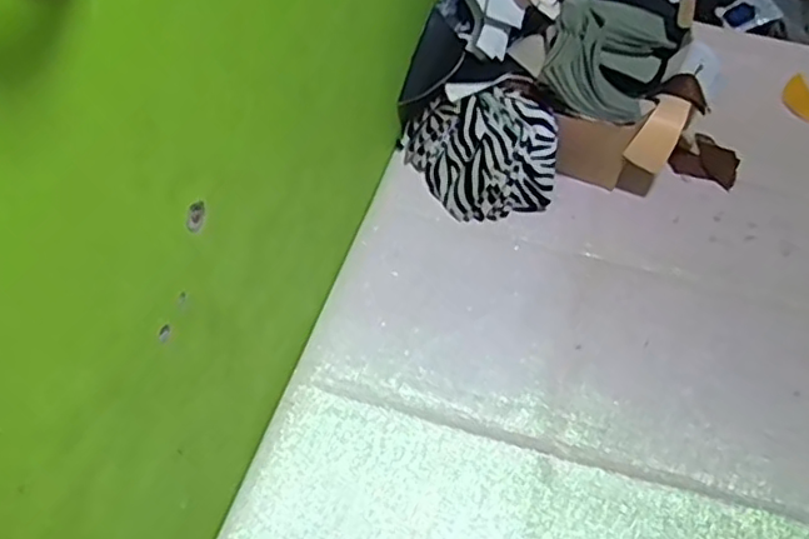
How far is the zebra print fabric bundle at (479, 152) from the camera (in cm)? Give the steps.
Edges: (400, 145), (558, 145)
Physical size ≈ 19.8 cm
Size in the image = 558 − 400 = 158 px
Focal length ≈ 760 px
Depth = focal length × physical size ÷ size in the image = 760 × 19.8 ÷ 158 = 95.2 cm
